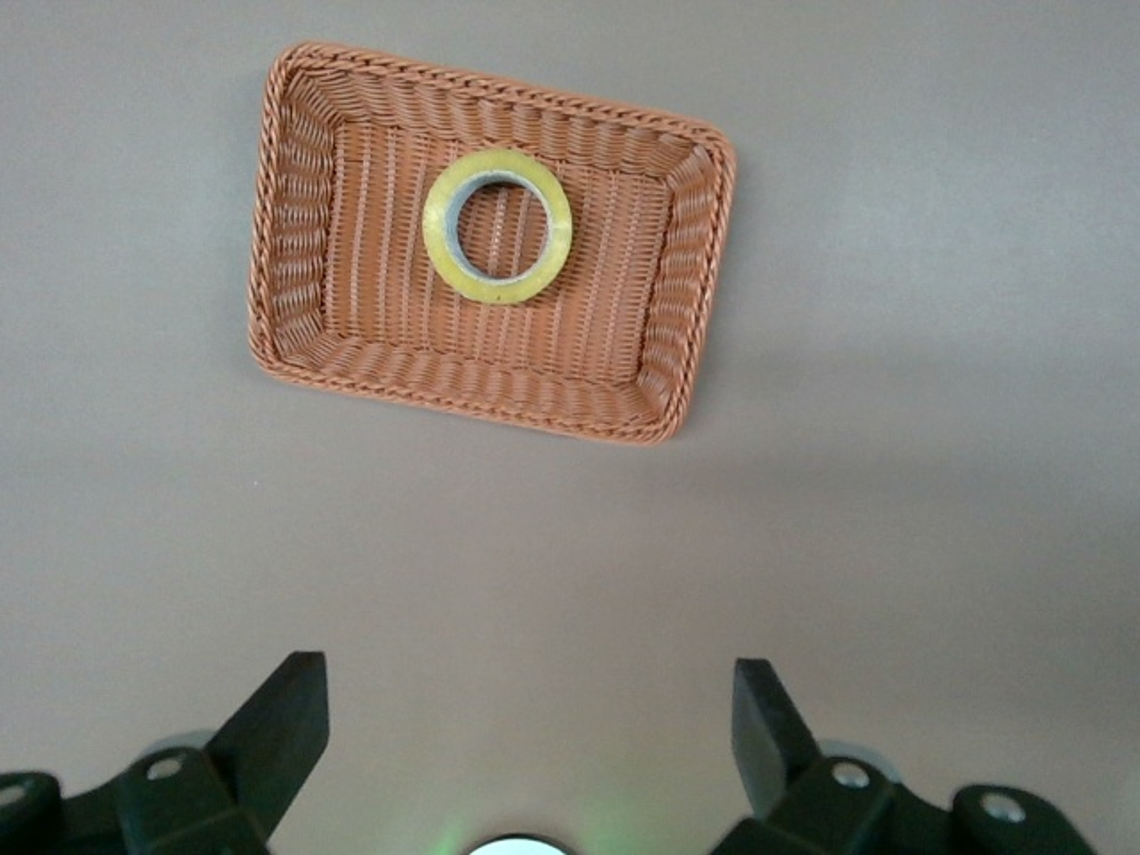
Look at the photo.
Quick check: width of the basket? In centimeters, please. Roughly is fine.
Close to 24cm.
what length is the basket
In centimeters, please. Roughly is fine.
Around 34cm, longest side.
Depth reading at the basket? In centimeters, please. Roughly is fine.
56cm from the camera.
